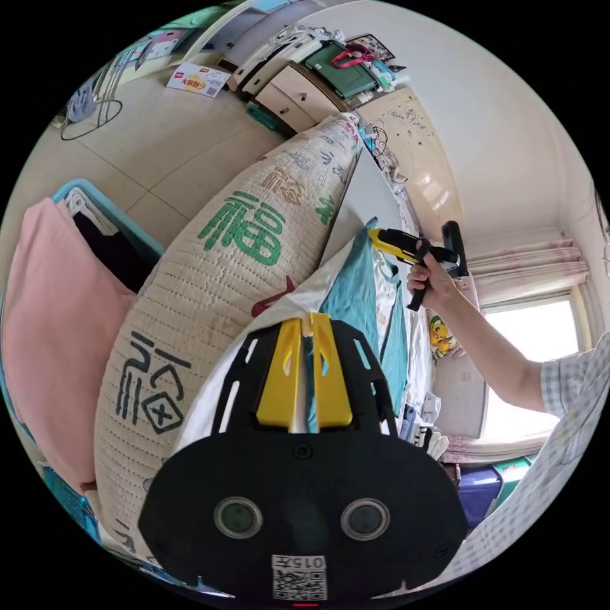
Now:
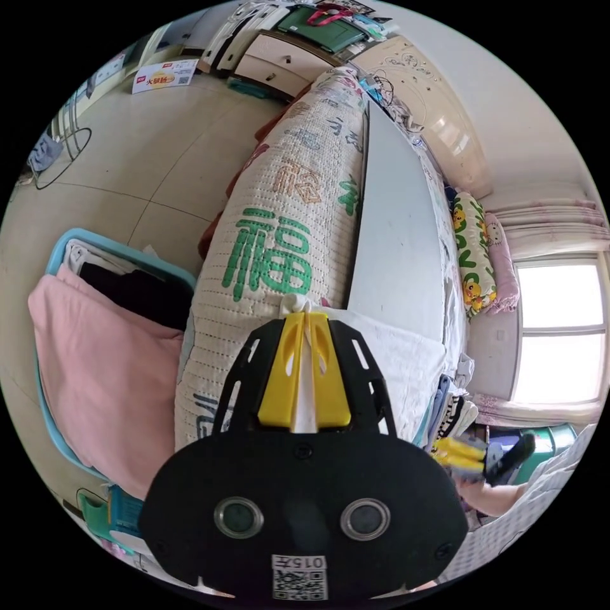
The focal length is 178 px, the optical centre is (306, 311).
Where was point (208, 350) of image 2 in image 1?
[164, 288]
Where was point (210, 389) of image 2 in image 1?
[151, 327]
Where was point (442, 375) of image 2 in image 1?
[407, 406]
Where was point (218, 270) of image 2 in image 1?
[198, 226]
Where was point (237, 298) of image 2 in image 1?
[207, 248]
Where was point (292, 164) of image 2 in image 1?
[282, 173]
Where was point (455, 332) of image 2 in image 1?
[421, 365]
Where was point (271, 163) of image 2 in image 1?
[265, 168]
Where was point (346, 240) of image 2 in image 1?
[317, 241]
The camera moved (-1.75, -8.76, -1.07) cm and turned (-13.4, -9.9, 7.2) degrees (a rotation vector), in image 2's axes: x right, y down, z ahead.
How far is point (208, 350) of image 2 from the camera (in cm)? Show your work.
Same point in image 1: (164, 288)
Lens distortion: too large to triangulate
Depth ≈ 17.8 cm
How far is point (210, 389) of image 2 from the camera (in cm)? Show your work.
Same point in image 1: (151, 327)
Lens distortion: too large to triangulate
Depth ≈ 17.1 cm
